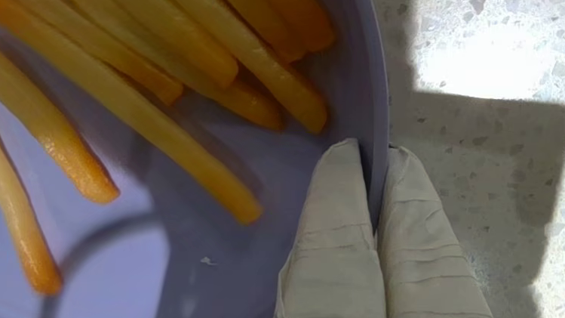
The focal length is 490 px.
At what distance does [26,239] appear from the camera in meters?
0.17

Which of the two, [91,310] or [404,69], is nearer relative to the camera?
[404,69]

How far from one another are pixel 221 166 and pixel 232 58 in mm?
31

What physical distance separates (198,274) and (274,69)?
2.95 inches

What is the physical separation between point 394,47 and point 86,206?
0.11m

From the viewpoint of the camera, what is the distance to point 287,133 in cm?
14.3

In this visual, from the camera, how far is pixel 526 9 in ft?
0.37

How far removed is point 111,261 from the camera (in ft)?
0.55

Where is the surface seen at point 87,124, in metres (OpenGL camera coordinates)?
(-0.059, 0.010, -0.153)

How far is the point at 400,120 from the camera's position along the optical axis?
12.7cm

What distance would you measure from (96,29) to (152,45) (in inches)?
0.65

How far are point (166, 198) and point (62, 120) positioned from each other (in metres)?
0.04

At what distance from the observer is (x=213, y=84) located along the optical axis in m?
0.14

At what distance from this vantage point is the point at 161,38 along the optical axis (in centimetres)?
13.6

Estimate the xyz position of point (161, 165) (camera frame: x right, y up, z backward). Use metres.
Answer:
(-0.037, -0.002, -0.152)

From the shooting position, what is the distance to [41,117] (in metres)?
0.15

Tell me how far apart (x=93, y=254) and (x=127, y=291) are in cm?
1.7

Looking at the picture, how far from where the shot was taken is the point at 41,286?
172 millimetres

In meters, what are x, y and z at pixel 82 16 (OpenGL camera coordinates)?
(-0.055, 0.039, -0.142)

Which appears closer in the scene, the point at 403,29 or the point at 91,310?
the point at 403,29
